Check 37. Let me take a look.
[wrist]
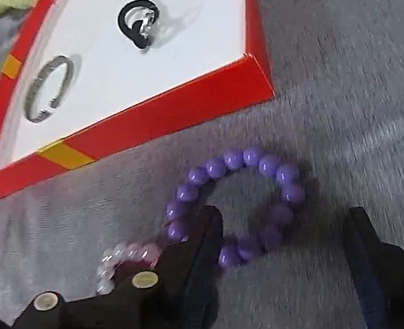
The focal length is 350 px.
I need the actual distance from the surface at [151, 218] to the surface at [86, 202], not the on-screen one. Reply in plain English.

Best guess: 2.0 inches.

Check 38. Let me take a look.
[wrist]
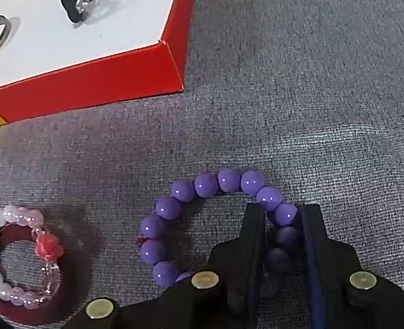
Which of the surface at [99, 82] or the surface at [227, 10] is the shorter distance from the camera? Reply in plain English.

The closer one is the surface at [99, 82].

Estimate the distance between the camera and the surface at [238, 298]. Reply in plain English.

Close to 3.0 inches.

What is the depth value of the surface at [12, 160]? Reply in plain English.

Close to 6.7 inches.

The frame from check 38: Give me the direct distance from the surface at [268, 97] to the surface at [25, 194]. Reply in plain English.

Best guess: 5.1 inches.

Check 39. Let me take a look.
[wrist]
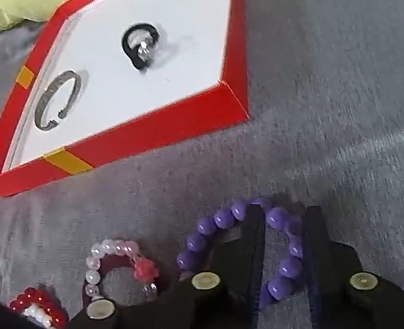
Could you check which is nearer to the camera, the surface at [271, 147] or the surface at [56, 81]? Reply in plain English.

The surface at [271, 147].

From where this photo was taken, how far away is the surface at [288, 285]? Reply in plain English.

Approximately 5.0 inches.

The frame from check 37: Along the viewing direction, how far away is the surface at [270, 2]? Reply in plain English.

About 7.9 inches from the camera.

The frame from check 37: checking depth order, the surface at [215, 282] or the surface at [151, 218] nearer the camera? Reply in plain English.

The surface at [215, 282], I think.

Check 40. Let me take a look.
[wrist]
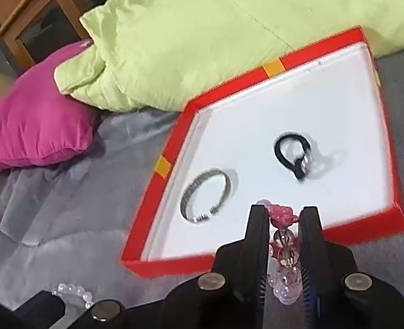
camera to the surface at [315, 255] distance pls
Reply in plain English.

Looks like 3.4 inches.

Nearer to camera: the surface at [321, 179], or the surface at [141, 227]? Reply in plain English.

The closer one is the surface at [321, 179].

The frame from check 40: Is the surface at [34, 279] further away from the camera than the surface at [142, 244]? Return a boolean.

True

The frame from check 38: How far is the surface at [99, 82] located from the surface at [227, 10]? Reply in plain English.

Around 3.8 inches, point to point.

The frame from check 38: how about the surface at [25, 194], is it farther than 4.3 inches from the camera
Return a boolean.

True

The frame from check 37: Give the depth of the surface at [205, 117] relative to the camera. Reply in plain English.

Around 6.7 inches.

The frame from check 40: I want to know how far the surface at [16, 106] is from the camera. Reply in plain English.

Somewhere near 27.5 inches.

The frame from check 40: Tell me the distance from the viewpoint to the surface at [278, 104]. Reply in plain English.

That's 15.2 inches.

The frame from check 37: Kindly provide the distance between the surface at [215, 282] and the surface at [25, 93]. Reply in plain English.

10.7 inches

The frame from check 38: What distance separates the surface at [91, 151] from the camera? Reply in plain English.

Somewhere near 6.3 inches.

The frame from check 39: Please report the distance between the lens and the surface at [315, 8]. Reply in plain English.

Looks like 8.5 inches.

